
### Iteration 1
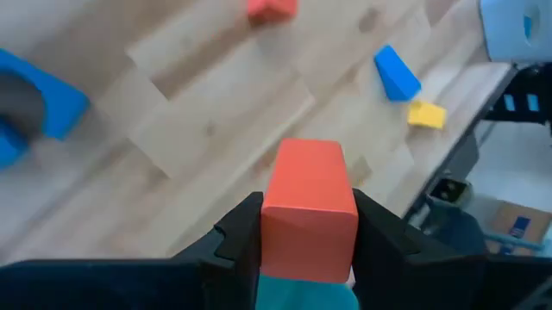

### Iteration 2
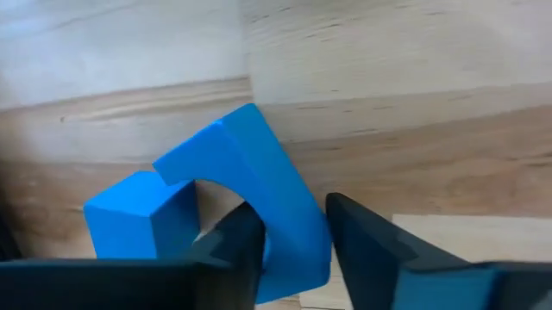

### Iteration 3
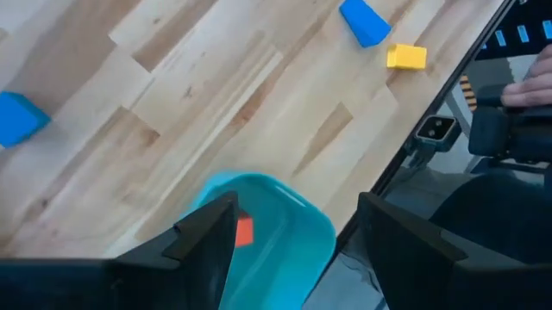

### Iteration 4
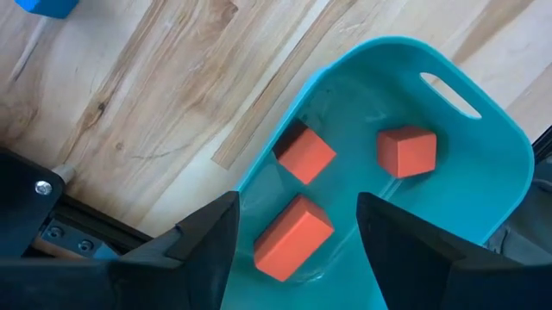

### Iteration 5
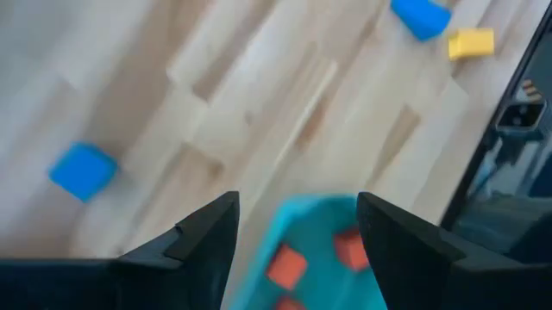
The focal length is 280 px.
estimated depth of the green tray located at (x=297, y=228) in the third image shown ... 13.3 inches
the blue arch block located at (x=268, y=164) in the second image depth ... 3.4 inches
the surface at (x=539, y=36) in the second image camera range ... 2.9 inches
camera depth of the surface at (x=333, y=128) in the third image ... 14.4 inches
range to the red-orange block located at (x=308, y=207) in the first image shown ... 3.3 inches
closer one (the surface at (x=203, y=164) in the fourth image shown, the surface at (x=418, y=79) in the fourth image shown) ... the surface at (x=418, y=79) in the fourth image shown
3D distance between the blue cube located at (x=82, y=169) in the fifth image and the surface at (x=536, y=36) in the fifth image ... 22.8 inches
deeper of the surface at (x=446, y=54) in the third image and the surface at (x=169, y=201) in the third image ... the surface at (x=446, y=54) in the third image
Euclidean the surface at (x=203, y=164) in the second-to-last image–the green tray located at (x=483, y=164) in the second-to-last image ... 7.8 inches
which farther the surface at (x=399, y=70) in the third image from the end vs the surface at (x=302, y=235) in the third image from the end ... the surface at (x=399, y=70) in the third image from the end
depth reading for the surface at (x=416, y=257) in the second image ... 2.4 inches
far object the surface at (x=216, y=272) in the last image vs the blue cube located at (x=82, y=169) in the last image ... the blue cube located at (x=82, y=169) in the last image
